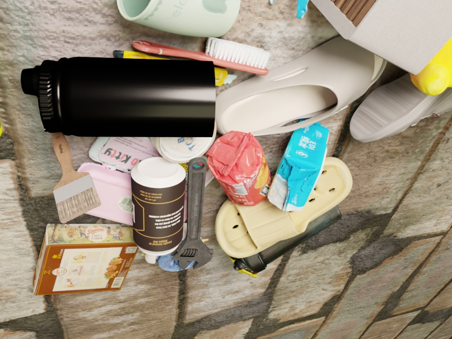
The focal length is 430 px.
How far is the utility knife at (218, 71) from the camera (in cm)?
53.0
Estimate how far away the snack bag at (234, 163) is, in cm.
63.6
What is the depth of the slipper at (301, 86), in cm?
59.0
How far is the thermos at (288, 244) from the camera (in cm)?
80.9
